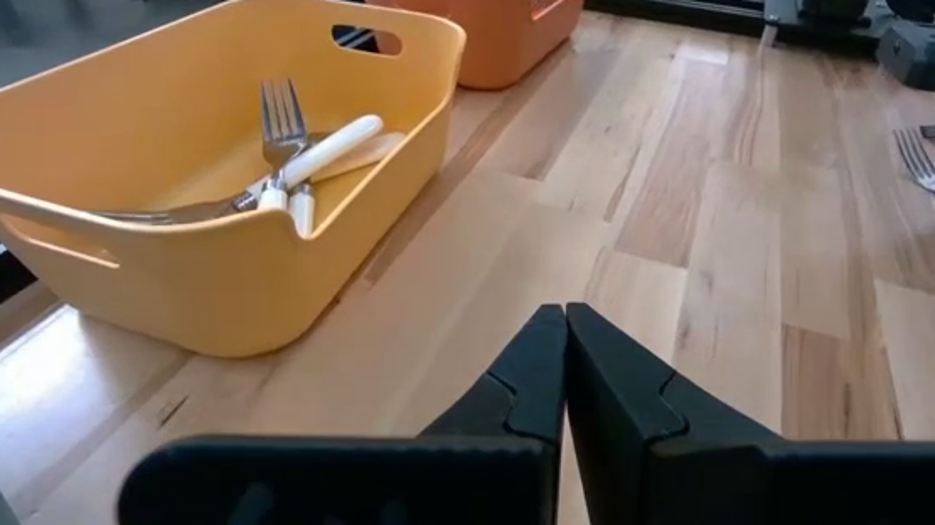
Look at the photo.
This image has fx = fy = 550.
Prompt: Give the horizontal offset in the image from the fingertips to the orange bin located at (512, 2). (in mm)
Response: 16 millimetres to the left to line up with the orange bin located at (512, 2).

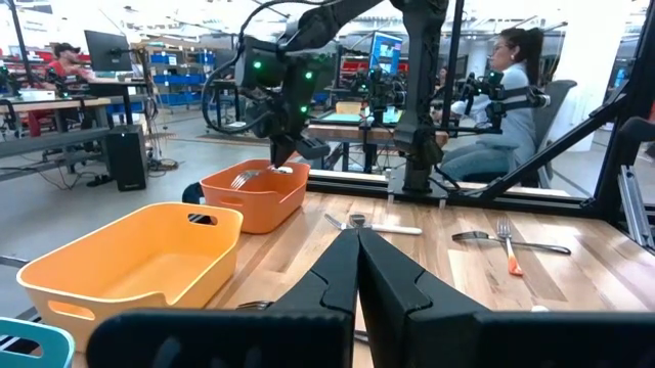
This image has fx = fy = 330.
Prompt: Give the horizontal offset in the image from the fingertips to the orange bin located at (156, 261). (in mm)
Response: 249 millimetres to the left to line up with the orange bin located at (156, 261).

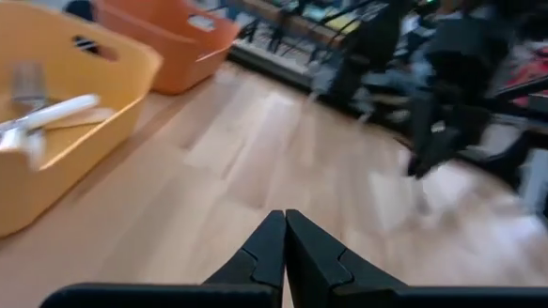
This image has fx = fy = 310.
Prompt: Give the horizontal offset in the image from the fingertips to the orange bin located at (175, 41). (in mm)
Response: 108 millimetres to the left to line up with the orange bin located at (175, 41).

